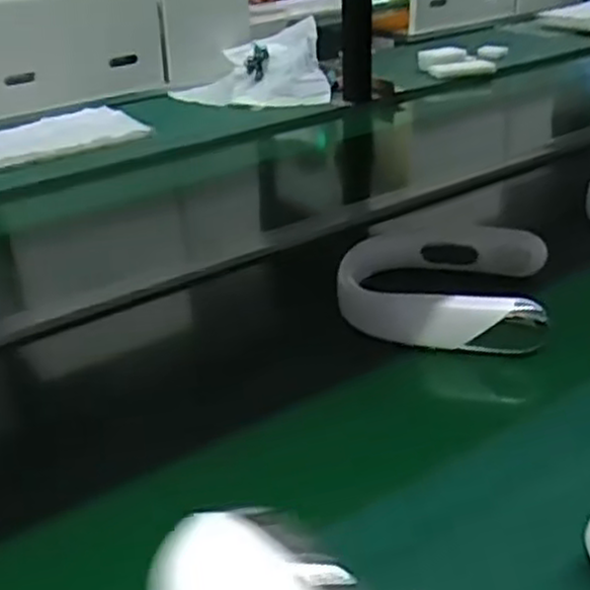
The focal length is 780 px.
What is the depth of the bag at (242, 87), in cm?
163.9
